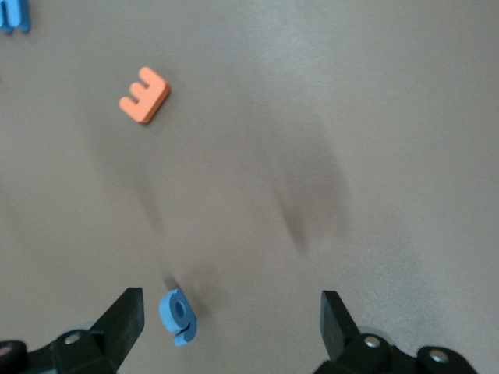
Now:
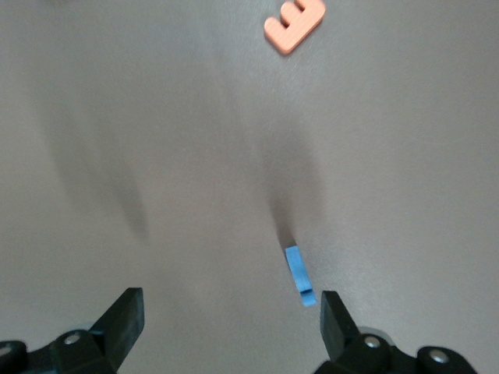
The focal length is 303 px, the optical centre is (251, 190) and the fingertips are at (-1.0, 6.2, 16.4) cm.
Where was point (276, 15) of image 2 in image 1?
[127, 94]
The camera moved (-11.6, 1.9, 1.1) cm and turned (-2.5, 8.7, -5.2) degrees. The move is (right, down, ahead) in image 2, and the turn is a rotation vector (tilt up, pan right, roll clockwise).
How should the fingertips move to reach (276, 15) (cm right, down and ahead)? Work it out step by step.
Same point in image 1: (127, 94)
Lens distortion: small
With the camera's turn undone = (127, 94) rotated by (2.5, -8.7, 5.2) degrees = (78, 57)
Parallax in x = 78 - 276 = -198 px
Pixels from centre = 78 - 251 = -173 px
Depth = (focal length * move right - pixels from centre * move ahead) / parallax = (303 * (-11.6) - (-173) * 1.1) / (-198) = (-3514.8 - (-190.3)) / (-198) = -3324.5 / (-198) = 16.8 cm
Right of the camera = (x - centre x) * depth / focal length = (276 - 251) * 16.8 / 303 = 1.4 cm
Down from the camera = (y - centre y) * depth / focal length = (15 - 190) * 16.8 / 303 = -9.7 cm
From the fingertips = (right, down, depth) - fingertips = (1.4, -9.7, 16.8) - (-1.0, 6.2, 16.4) = (2.4, -15.9, 0.4) cm
Would closing now pinch that exact spot? no
